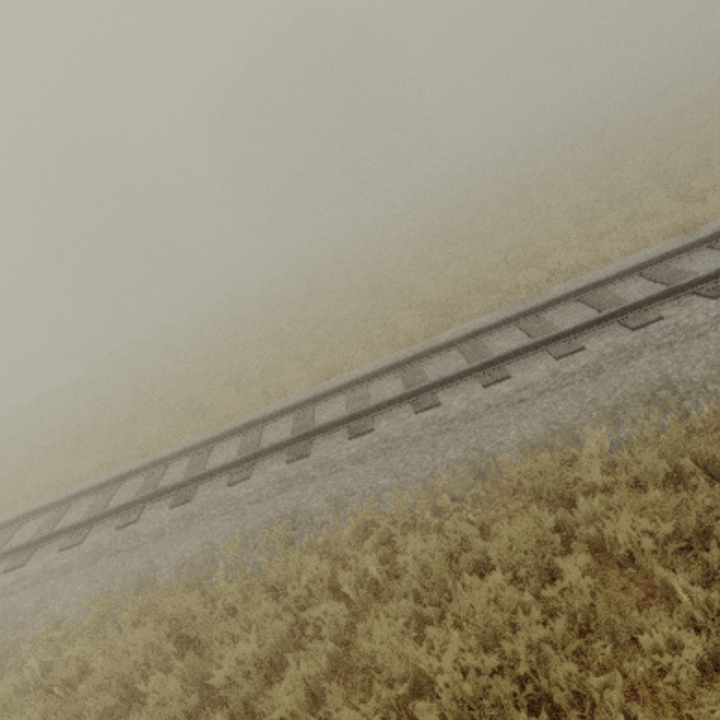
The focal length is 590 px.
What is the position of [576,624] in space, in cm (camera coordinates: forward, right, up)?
(535, 177, -222)

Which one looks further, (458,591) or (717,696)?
(458,591)

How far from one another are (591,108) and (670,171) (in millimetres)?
31420

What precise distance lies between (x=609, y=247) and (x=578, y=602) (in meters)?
9.77

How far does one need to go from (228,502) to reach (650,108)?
110 ft

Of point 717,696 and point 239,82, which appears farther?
point 239,82

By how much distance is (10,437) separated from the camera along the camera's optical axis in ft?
70.8

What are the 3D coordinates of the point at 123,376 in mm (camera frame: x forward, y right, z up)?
(25102, -10604, -728)

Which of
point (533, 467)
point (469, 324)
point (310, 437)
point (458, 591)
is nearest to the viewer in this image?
point (458, 591)

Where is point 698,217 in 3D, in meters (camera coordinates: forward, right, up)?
(12.47, 6.39, 2.77)

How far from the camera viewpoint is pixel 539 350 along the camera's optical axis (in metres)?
9.46

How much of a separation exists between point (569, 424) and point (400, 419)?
246 cm

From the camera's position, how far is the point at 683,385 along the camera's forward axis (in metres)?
7.72

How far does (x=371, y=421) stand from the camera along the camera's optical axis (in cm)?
955

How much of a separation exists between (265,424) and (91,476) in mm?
5702

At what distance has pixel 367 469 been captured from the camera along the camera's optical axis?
8.61m

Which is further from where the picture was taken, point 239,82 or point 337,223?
point 239,82

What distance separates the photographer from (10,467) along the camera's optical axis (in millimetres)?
18290

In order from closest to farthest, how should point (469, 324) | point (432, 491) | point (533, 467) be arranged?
point (533, 467) < point (432, 491) < point (469, 324)

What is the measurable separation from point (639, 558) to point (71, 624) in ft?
24.2

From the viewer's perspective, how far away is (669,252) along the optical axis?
1069 cm
